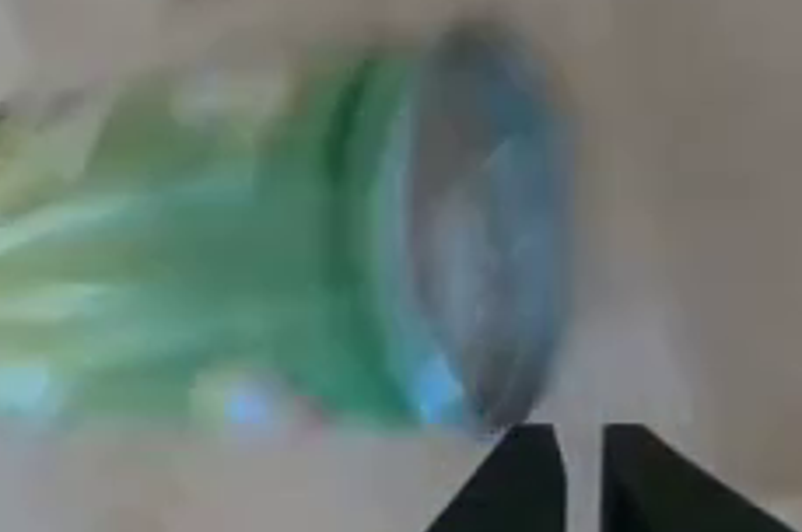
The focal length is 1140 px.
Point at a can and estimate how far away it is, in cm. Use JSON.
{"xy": [246, 246], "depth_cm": 16.6}
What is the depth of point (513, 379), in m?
0.209
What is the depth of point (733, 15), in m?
0.197
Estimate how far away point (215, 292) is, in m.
0.170
